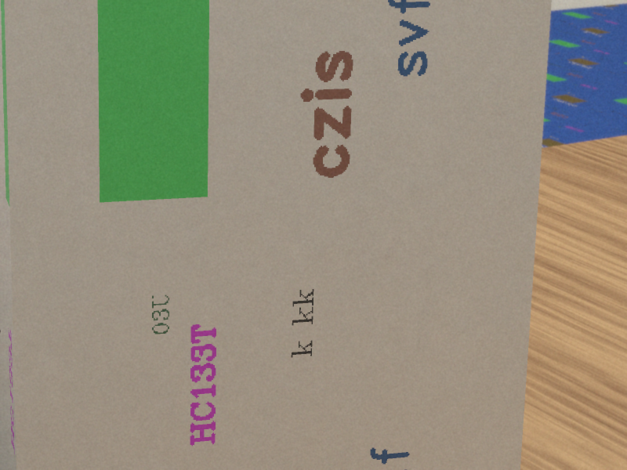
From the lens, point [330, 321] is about 19.3 inches away.
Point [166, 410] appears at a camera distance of 19.1 inches.
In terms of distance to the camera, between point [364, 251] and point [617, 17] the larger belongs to point [617, 17].
